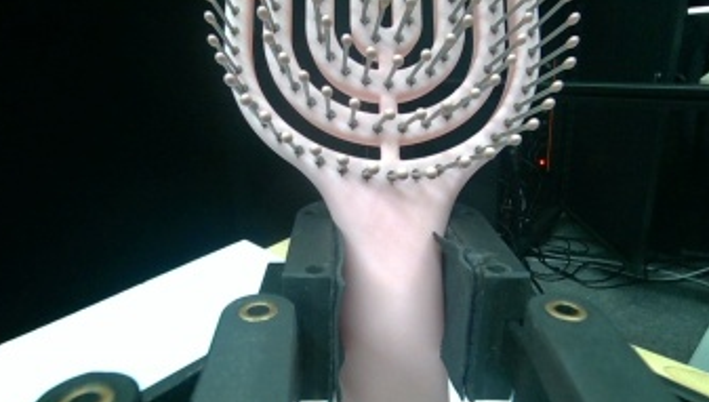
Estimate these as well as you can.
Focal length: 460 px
If I'm looking through this camera, how far away is the spot at (198,68)?
I'd estimate 105.4cm.
Which is further off, the spot at (99,47) or the spot at (602,32)?
The spot at (602,32), I'd say.
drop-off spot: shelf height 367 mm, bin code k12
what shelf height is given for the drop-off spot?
367 mm
Could you estimate how far the handle at (390,304) is from the camera?
Maybe 8.8cm.
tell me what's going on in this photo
a black gripper is in front of a pale pink vented hairbrush, with its jaws on either side of the handle, and there's a dark room with some cables on the floor behind it.
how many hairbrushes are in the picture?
there's just one hairbrush.
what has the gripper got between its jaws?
it's got the handle of a pale pink brush.
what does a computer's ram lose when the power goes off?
the data stored in it
